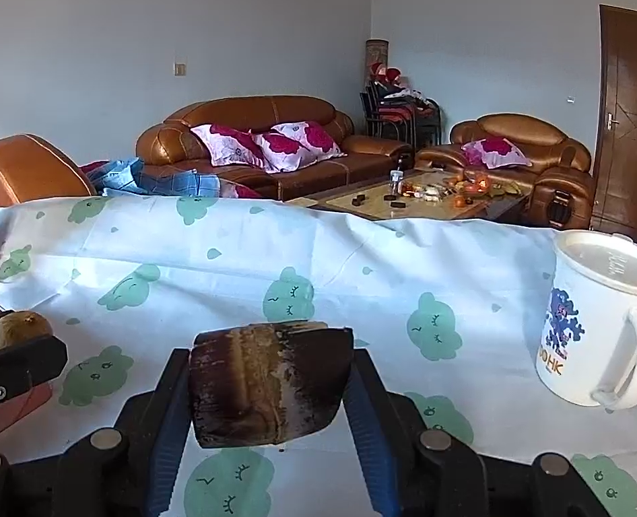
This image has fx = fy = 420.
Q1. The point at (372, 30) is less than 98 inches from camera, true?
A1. no

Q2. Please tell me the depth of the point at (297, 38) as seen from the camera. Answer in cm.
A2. 344.1

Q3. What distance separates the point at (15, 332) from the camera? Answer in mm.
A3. 129

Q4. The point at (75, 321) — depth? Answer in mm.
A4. 303

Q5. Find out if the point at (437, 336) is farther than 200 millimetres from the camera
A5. yes

